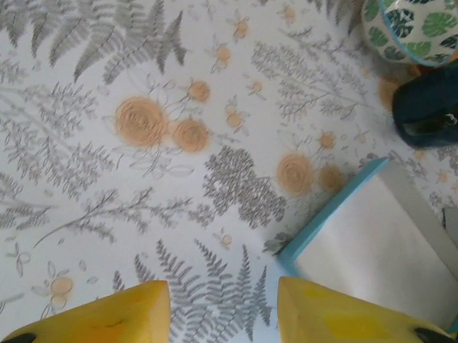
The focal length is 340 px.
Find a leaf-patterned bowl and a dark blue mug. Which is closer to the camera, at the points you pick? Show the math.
Leaf-patterned bowl: pixel (410, 13), depth ≈ 38.3 cm
Dark blue mug: pixel (441, 110), depth ≈ 32.4 cm
Compare the depths: 32.4 < 38.3
Answer: dark blue mug
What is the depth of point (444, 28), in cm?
36.5
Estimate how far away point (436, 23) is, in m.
0.371
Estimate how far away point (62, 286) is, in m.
0.223
